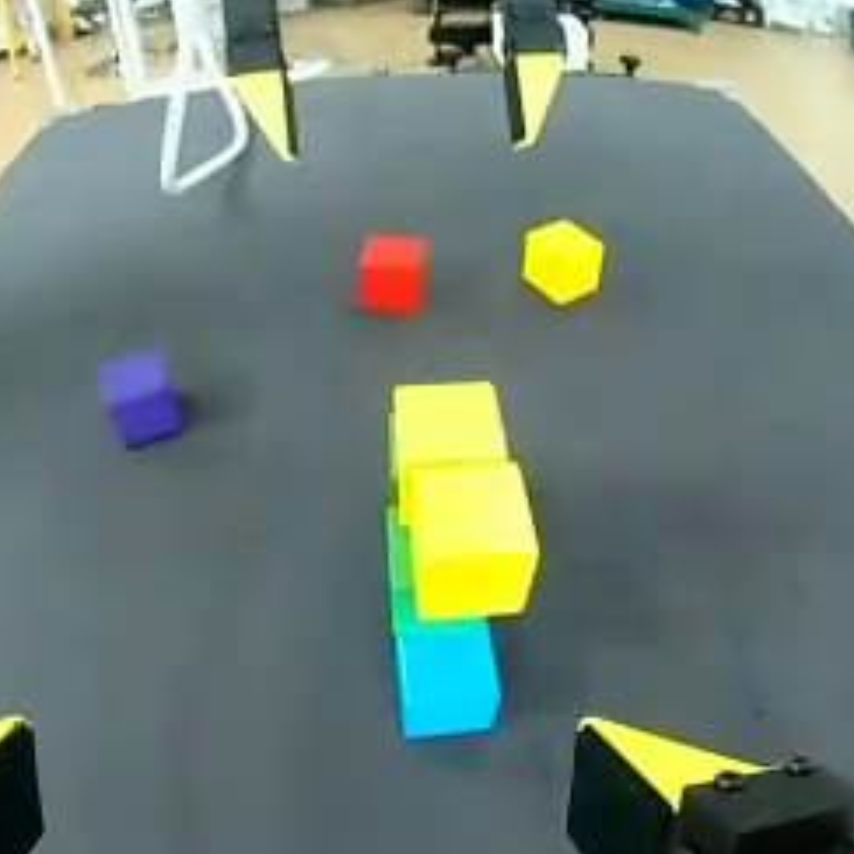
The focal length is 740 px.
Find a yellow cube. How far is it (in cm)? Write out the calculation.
Location: (474, 551)
Edges: (474, 463), (474, 617)
Apparent span = 617 − 463 = 154 px
Actual span ≈ 4.0 cm
Distance from the camera = focal length × actual span ÷ apparent span = 740 × 4.0 ÷ 154 = 19.2 cm
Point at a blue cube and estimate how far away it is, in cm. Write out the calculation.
Location: (442, 656)
Edges: (401, 681), (498, 672)
Apparent span = √((498 − 401)² + (681 − 672)²) = 97 px
Actual span ≈ 3.0 cm
Distance from the camera = focal length × actual span ÷ apparent span = 740 × 3.0 ÷ 97 = 22.9 cm
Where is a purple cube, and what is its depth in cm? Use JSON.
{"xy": [141, 400], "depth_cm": 32.2}
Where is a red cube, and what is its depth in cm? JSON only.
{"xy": [397, 260], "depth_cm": 36.8}
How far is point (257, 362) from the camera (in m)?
0.367
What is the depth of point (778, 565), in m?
0.261
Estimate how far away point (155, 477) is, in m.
0.323
